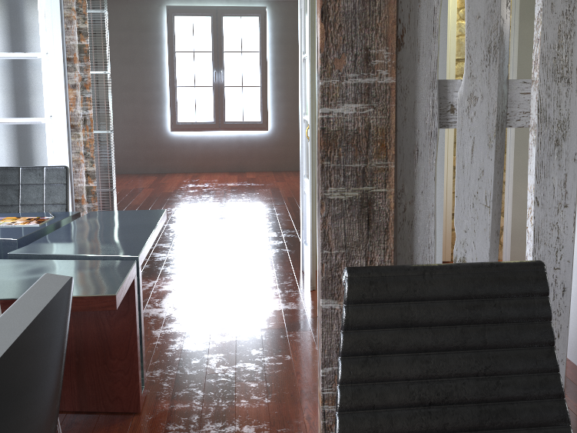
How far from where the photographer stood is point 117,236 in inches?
133

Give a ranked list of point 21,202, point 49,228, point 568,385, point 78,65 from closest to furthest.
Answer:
point 568,385 < point 49,228 < point 21,202 < point 78,65

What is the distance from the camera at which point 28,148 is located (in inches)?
198

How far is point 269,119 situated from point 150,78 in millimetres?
2013

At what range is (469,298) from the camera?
1.36 metres

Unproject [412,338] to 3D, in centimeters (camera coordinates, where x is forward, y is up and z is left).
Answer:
(135, -24, -25)

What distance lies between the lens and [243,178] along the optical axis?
10.5 metres

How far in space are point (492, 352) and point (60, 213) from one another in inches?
126

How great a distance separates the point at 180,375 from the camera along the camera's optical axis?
336 centimetres

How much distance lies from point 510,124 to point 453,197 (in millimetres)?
3705

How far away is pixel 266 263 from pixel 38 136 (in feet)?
6.40

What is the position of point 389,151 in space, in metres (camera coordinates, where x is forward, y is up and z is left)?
(1.59, 0.15, -0.24)

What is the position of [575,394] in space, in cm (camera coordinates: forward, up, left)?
(305, -81, -130)

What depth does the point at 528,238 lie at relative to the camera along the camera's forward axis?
1.71 metres

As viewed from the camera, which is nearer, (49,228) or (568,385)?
(568,385)

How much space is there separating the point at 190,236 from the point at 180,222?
705 millimetres

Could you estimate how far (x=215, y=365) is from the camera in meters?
3.47

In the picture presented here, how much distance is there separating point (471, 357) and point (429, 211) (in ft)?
1.39

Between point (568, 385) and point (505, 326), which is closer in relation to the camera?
point (505, 326)

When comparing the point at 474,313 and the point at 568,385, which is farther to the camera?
the point at 568,385

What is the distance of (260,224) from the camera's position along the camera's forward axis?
6.95m

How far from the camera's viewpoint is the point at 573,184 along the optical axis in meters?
1.68

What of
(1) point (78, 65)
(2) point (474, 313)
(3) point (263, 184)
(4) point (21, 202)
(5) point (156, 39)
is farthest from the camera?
(5) point (156, 39)
